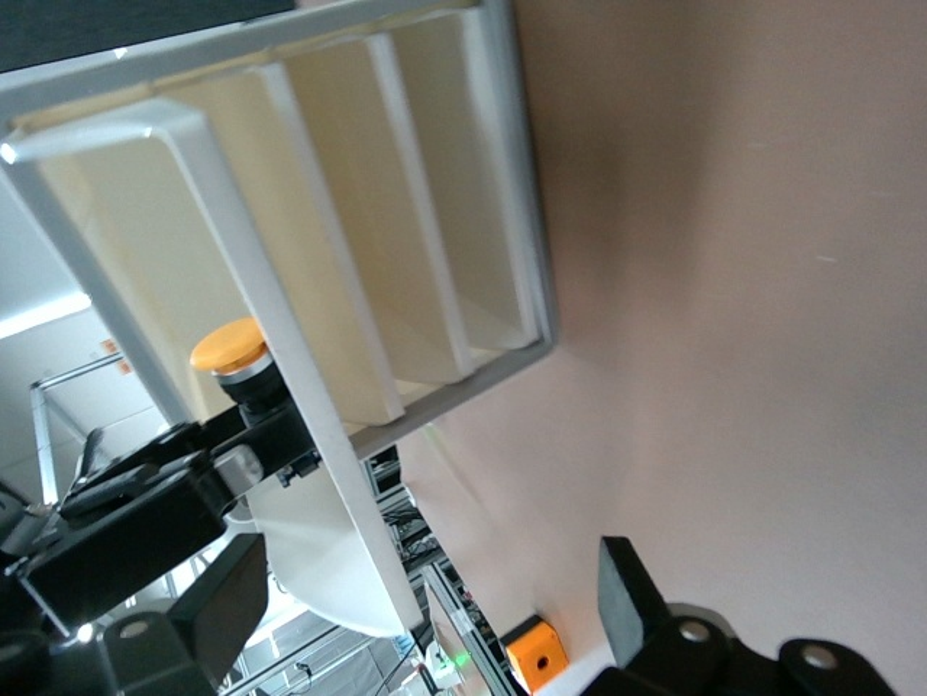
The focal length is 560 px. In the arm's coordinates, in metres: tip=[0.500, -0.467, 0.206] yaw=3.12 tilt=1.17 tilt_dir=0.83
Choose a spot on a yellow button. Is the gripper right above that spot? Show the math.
Yellow button: at (233, 347)
Going straight down, the gripper lands at: (856, 290)
Offset right in the image ≈ -0.151 m
Offset up in the image ≈ -0.030 m
Image right, in the arm's axes = (cos(yaw), sin(yaw)) = (cos(3.12), sin(3.12)) = (-1.000, 0.022)
Image up, in the arm's axes = (-sin(yaw), cos(yaw)) = (-0.022, -1.000)
Move = offset right · image right + offset up · image up = -0.151 · (-1.000, 0.022) + (-0.030) · (-0.022, -1.000) = (0.152, 0.027) m
Goal = tip + move = (0.500, -0.467) + (0.152, 0.027) = (0.652, -0.440) m
Length of the move = √(0.152² + 0.027²) = 0.154 m
Lined up (within 0.02 m)? 0.154 ≥ 0.02, so no
